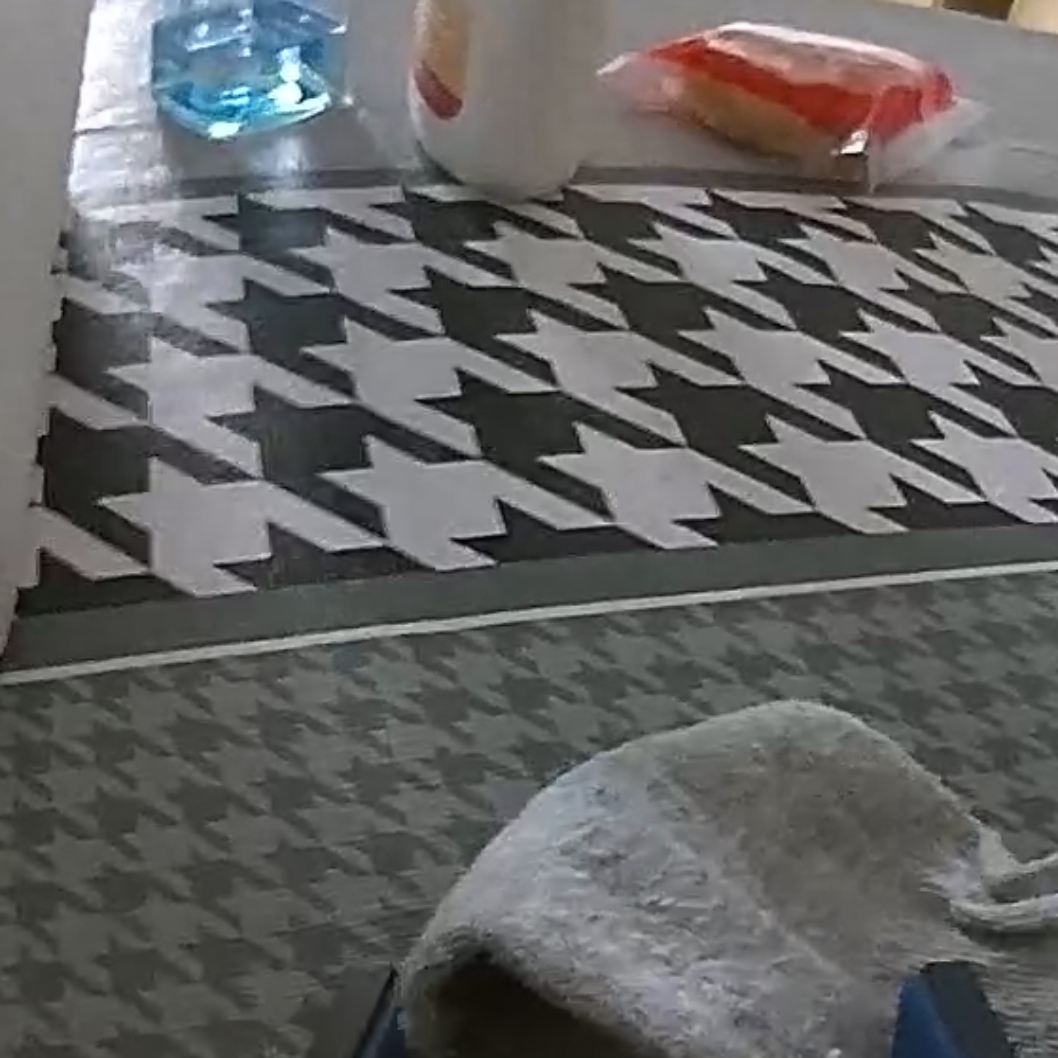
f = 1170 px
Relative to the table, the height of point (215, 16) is 2.8 cm.
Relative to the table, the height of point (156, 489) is 0.0 cm.
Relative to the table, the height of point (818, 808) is 2.0 cm.
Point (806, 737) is 2.2 cm above the table.
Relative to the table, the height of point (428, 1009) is 2.3 cm.
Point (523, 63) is 3.3 cm above the table.
